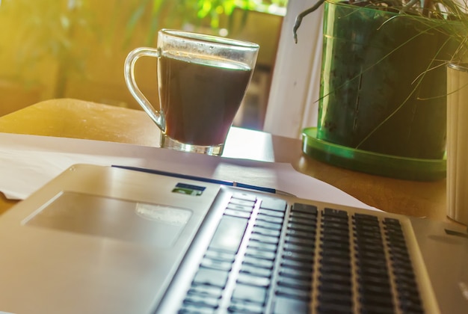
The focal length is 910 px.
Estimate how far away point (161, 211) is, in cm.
55.5
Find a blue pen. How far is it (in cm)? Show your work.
Location: (203, 179)
Endpoints: (112, 166), (291, 194)
Apparent size = √((291 − 112)² + (194 − 166)²) = 181 px
Actual size ≈ 13.3 cm
Distance from the camera = focal length × actual size / apparent size = 910 × 13.3 / 181 = 66.9 cm
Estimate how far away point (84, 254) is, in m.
0.480
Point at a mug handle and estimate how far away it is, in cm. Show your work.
Location: (134, 87)
Endpoints: (134, 49), (162, 131)
Apparent size = √((162 − 134)² + (131 − 49)²) = 87 px
Actual size ≈ 7.5 cm
Distance from the camera = focal length × actual size / apparent size = 910 × 7.5 / 87 = 78.4 cm
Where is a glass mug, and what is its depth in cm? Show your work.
Location: (194, 87)
Endpoints: (182, 150), (206, 35)
Apparent size = √((206 − 182)² + (150 − 35)²) = 117 px
Actual size ≈ 9.8 cm
Distance from the camera = focal length × actual size / apparent size = 910 × 9.8 / 117 = 76.2 cm
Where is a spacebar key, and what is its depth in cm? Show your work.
Location: (229, 234)
Endpoints: (217, 249), (241, 217)
Apparent size = √((241 − 217)² + (249 − 217)²) = 40 px
Actual size ≈ 2.3 cm
Distance from the camera = focal length × actual size / apparent size = 910 × 2.3 / 40 = 52.3 cm
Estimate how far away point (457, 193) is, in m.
0.687
